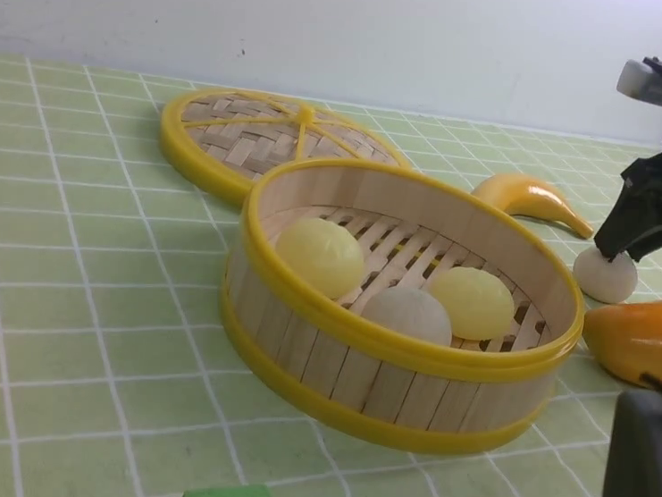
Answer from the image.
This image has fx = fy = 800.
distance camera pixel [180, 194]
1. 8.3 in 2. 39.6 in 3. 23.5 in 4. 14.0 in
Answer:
3
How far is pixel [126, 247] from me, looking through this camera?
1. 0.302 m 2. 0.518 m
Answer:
2
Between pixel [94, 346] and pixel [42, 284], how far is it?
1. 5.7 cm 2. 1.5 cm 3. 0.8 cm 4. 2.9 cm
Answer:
1
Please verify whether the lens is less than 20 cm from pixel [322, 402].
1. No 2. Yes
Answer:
1
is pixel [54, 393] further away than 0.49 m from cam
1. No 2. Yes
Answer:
1
